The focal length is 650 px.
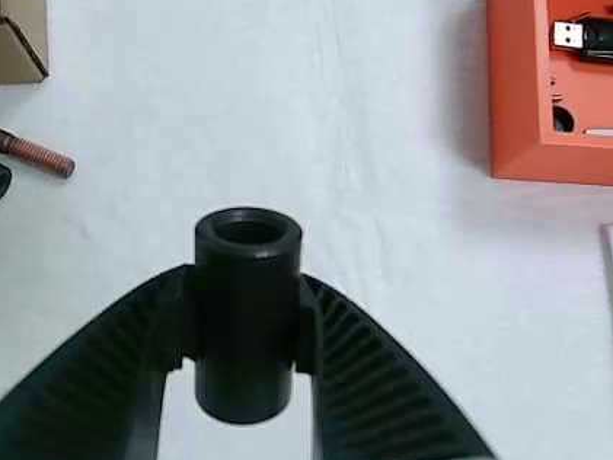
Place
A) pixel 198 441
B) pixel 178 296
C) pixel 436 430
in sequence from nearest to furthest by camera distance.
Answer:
pixel 436 430 < pixel 178 296 < pixel 198 441

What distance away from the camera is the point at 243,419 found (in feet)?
0.462

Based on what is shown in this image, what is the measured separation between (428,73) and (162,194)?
0.137 m

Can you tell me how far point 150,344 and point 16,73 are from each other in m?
0.220

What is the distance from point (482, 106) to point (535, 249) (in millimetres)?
69

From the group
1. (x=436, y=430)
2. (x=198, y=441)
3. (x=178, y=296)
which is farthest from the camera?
(x=198, y=441)

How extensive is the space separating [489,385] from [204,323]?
7.22 inches

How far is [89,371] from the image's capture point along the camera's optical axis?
10.3 centimetres

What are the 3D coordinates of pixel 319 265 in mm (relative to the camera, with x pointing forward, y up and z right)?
(287, -16, 6)

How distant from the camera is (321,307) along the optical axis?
0.436ft

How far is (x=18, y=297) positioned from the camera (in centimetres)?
27.4

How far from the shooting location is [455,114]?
1.007ft

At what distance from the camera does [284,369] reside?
5.46 inches

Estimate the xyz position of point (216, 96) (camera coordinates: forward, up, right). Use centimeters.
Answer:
(29.9, 6.2, -4.2)

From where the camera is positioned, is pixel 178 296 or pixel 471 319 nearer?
pixel 178 296

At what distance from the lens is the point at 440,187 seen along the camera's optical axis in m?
0.299

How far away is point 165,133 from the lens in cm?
29.4

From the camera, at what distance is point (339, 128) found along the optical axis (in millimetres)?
301

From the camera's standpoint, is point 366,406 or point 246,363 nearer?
point 366,406

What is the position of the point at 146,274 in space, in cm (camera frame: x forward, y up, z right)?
(28.1, -1.9, -6.9)

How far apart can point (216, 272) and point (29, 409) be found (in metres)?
0.044

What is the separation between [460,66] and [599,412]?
16.2 cm

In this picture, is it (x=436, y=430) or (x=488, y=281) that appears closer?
(x=436, y=430)
